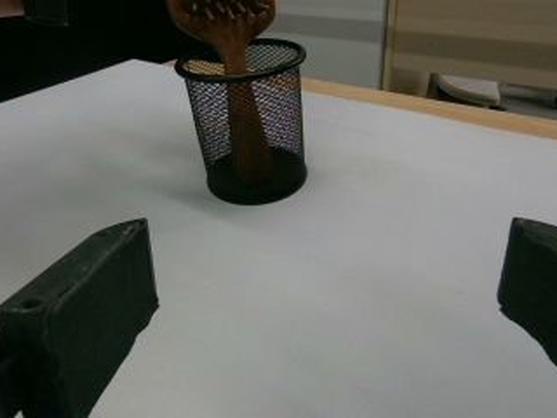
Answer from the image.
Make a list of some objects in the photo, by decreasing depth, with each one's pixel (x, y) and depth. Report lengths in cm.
- brown wooden hairbrush: [228, 26]; 26.4 cm
- black mesh pen holder: [249, 126]; 25.7 cm

